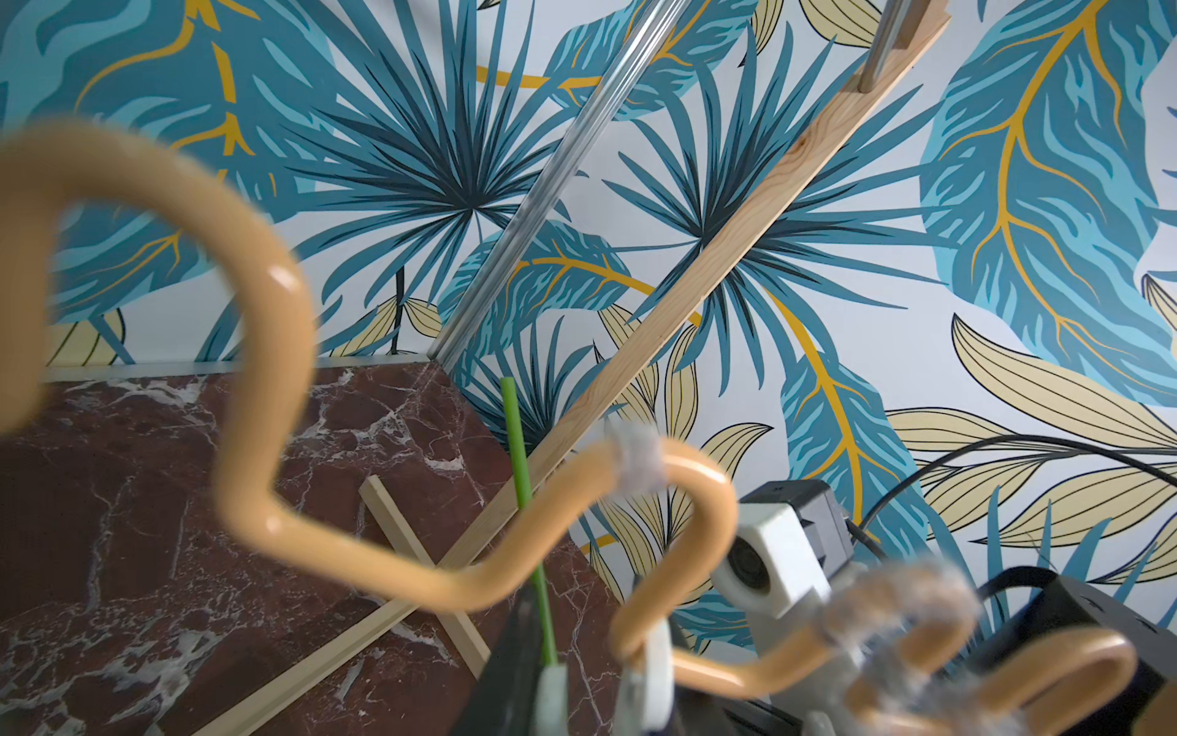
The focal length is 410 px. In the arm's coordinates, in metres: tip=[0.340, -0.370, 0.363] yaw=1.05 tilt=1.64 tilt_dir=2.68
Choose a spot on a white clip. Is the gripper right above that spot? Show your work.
White clip: pixel (647, 688)
Where the gripper would land: below the image
Offset right in the image ≈ -0.001 m
Offset up in the image ≈ -0.027 m (measured parallel to the ground, though from here the point appears above the landing spot)
Image right, in the arm's axes = (cos(yaw), sin(yaw)) = (cos(1.05), sin(1.05)) = (0.498, 0.867)
Image up, in the arm's axes = (-sin(yaw), cos(yaw)) = (-0.867, 0.498)
Move = offset right × image right + offset up × image up = -0.001 × (0.498, 0.867) + (-0.027) × (-0.867, 0.498) = (0.023, -0.014) m
Goal = tip + move = (0.340, -0.370) + (0.023, -0.014) = (0.363, -0.384) m
Distance to move = √(0.023² + (-0.014)²) = 0.027 m
Lined up (within 0.02 m)? 0.027 ≥ 0.02, so no
